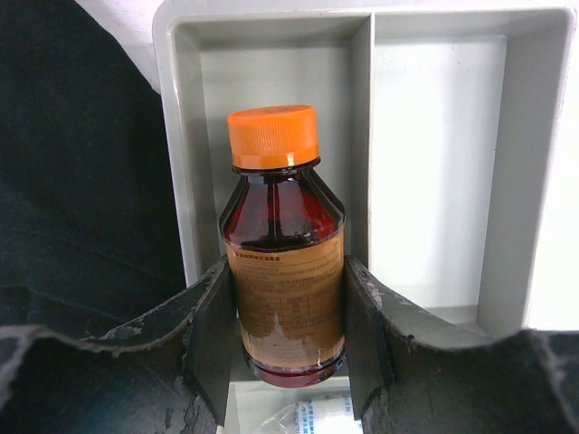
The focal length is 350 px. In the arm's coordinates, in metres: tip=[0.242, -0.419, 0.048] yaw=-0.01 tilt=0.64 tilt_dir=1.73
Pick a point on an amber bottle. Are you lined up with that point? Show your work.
Amber bottle: at (285, 272)
Where the gripper would land if lowered straight down: (289, 261)
Error right in the image ≈ 0.004 m
Error up in the image ≈ 0.012 m (measured parallel to the ground, though from here the point appears below the landing spot)
Image right, in the arm's axes = (cos(yaw), sin(yaw)) = (cos(-0.01), sin(-0.01)) = (1.000, -0.010)
Image up, in the arm's axes = (-sin(yaw), cos(yaw)) = (0.010, 1.000)
Move = error right * image right + error up * image up = 0.004 * (1.000, -0.010) + 0.012 * (0.010, 1.000) = (0.004, 0.012) m
Goal = tip + move = (0.242, -0.419) + (0.004, 0.012) = (0.246, -0.407) m
Distance to move = sqrt(0.004^2 + 0.012^2) = 0.013 m
Lined up (within 0.02 m)? 0.013 < 0.02, so yes
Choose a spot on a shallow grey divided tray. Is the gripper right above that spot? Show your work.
Shallow grey divided tray: at (174, 136)
Where the gripper would land if lowered straight down: (289, 261)
Error right in the image ≈ -0.038 m
Error up in the image ≈ 0.053 m
Image right, in the arm's axes = (cos(yaw), sin(yaw)) = (cos(-0.01), sin(-0.01)) = (1.000, -0.010)
Image up, in the arm's axes = (-sin(yaw), cos(yaw)) = (0.010, 1.000)
Move = error right * image right + error up * image up = -0.038 * (1.000, -0.010) + 0.053 * (0.010, 1.000) = (-0.037, 0.053) m
Goal = tip + move = (0.242, -0.419) + (-0.037, 0.053) = (0.205, -0.366) m
Distance to move = sqrt((-0.037)^2 + 0.053^2) = 0.065 m
Lined up (within 0.02 m)? 0.065 >= 0.02, so no
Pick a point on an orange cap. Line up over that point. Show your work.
Orange cap: at (272, 136)
Where the gripper would land if lowered straight down: (289, 261)
Error right in the image ≈ 0.000 m
Error up in the image ≈ 0.053 m
Image right, in the arm's axes = (cos(yaw), sin(yaw)) = (cos(-0.01), sin(-0.01)) = (1.000, -0.010)
Image up, in the arm's axes = (-sin(yaw), cos(yaw)) = (0.010, 1.000)
Move = error right * image right + error up * image up = 0.000 * (1.000, -0.010) + 0.053 * (0.010, 1.000) = (0.001, 0.053) m
Goal = tip + move = (0.242, -0.419) + (0.001, 0.053) = (0.243, -0.366) m
Distance to move = sqrt(0.001^2 + 0.053^2) = 0.053 m
Lined up already (within 0.02 m)? 0.053 >= 0.02, so no
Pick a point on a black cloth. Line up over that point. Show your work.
Black cloth: at (82, 181)
Where the gripper would land if lowered straight down: (289, 261)
Error right in the image ≈ -0.084 m
Error up in the image ≈ 0.034 m
Image right, in the arm's axes = (cos(yaw), sin(yaw)) = (cos(-0.01), sin(-0.01)) = (1.000, -0.010)
Image up, in the arm's axes = (-sin(yaw), cos(yaw)) = (0.010, 1.000)
Move = error right * image right + error up * image up = -0.084 * (1.000, -0.010) + 0.034 * (0.010, 1.000) = (-0.084, 0.035) m
Goal = tip + move = (0.242, -0.419) + (-0.084, 0.035) = (0.158, -0.384) m
Distance to move = sqrt((-0.084)^2 + 0.035^2) = 0.091 m
Lined up already (within 0.02 m)? 0.091 >= 0.02, so no
